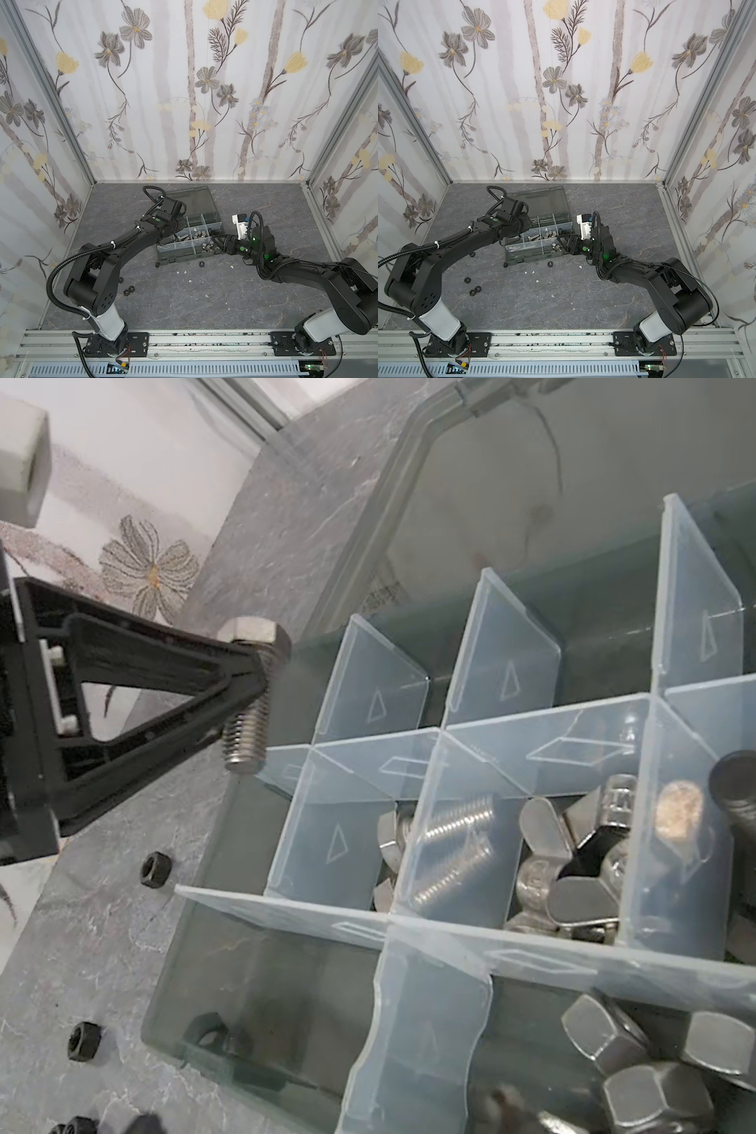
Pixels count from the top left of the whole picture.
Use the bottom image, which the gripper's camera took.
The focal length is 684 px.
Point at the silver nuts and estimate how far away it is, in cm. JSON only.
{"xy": [686, 1091], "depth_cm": 16.7}
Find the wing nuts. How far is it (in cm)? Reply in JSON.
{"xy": [571, 869], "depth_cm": 22.1}
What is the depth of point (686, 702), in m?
0.171
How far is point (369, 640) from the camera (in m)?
0.311
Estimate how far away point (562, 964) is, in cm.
18.3
